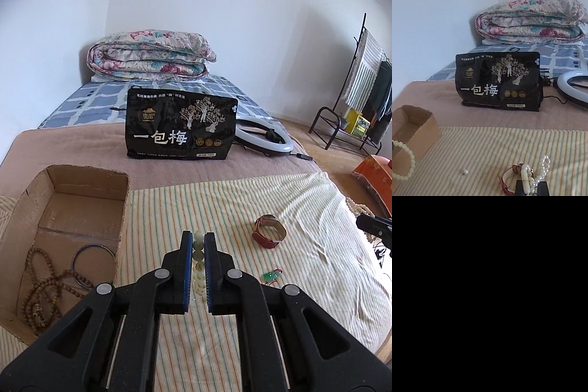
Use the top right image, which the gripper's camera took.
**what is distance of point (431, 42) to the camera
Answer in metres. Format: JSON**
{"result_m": 0.881}

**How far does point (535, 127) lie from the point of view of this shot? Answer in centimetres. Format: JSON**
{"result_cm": 37.5}

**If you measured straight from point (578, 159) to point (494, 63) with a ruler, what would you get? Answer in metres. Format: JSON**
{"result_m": 0.297}

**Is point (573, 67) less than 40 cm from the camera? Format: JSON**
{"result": false}

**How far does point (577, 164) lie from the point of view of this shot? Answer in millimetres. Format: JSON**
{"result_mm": 256}

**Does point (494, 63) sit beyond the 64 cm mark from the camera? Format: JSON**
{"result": false}

